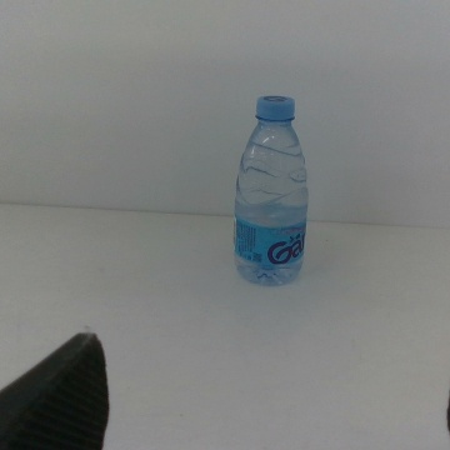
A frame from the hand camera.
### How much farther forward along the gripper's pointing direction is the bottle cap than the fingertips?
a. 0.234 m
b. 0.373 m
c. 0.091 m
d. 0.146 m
b

